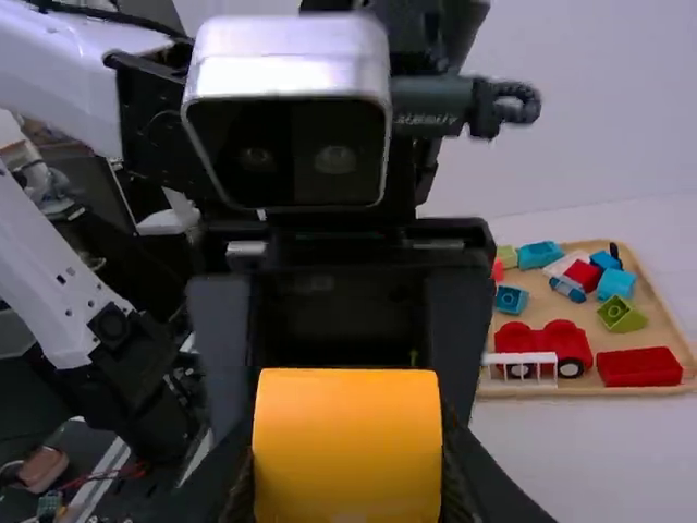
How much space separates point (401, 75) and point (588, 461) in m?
0.402

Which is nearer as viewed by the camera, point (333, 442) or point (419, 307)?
point (333, 442)

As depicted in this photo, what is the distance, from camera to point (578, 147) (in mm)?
665

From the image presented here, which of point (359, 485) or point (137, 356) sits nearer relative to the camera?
point (359, 485)

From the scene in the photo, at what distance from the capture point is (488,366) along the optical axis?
0.445 metres

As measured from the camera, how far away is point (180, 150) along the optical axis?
0.641 ft

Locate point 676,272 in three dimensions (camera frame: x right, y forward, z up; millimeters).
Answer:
(410, 529, -8)

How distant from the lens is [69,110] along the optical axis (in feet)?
0.671

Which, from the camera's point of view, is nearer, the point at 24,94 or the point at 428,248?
the point at 428,248

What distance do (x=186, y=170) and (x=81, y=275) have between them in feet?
0.714

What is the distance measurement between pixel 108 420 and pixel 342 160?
0.395 metres

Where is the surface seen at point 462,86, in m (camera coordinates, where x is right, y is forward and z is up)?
(0.026, 0.098, 0.041)

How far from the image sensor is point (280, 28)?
87mm

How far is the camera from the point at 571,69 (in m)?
0.609

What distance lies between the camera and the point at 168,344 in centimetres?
41.4

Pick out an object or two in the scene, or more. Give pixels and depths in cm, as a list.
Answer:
- orange-yellow hollow plastic block [349, 447]: 7.2 cm

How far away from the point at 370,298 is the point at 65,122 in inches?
7.26

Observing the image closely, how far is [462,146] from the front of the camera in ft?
2.291
